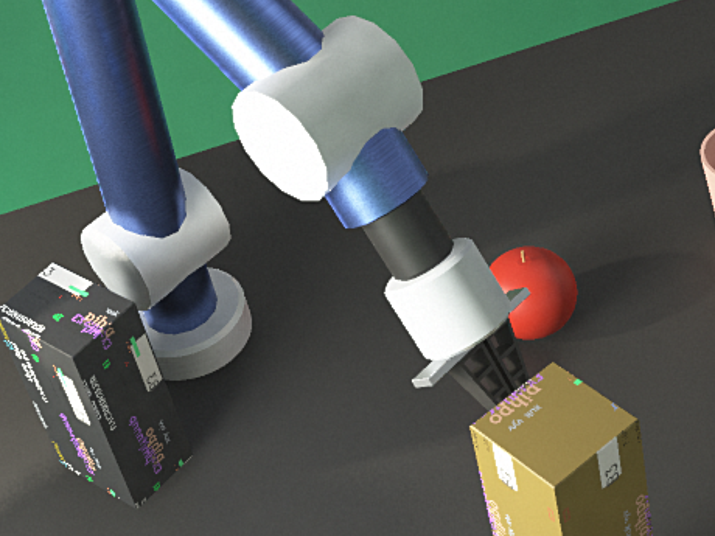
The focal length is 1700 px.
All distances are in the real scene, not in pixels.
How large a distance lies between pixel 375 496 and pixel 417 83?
1.176 ft

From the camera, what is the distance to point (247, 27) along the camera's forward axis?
1.03 m

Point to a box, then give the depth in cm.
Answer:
[95,382], 121.5 cm

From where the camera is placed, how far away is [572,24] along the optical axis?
2885mm

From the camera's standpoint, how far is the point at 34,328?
1.22 metres

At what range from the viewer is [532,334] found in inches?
52.20

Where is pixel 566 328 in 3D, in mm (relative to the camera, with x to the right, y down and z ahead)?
(166, 48, 1356)

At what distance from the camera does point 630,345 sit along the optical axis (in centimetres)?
133.0

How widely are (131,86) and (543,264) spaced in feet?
1.14

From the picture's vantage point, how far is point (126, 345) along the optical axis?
1.23 metres

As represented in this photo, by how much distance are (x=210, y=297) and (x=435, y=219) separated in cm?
36.4

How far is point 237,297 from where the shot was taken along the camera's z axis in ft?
4.61

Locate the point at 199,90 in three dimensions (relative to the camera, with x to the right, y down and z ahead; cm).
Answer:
(-27.4, -30.8, 294.8)

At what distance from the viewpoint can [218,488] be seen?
1.30m
